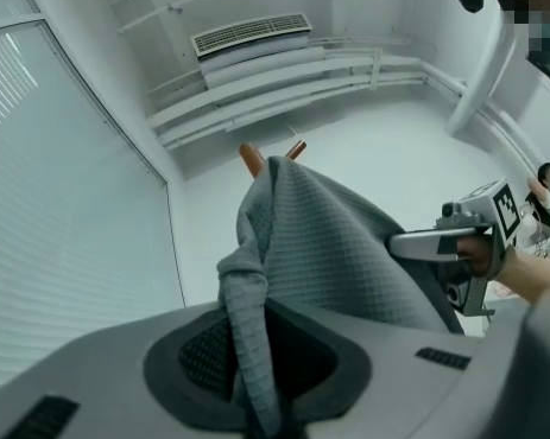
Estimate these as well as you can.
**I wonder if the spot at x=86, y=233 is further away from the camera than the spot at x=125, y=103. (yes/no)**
No

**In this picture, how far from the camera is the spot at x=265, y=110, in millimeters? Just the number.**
1250

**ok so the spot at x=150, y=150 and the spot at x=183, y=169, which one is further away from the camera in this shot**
spot at x=183, y=169

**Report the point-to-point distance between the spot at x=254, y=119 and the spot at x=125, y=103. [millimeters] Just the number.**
920

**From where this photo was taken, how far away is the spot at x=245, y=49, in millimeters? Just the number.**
909

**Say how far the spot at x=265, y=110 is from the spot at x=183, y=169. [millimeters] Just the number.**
836

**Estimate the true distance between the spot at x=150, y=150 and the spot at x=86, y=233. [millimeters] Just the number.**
725

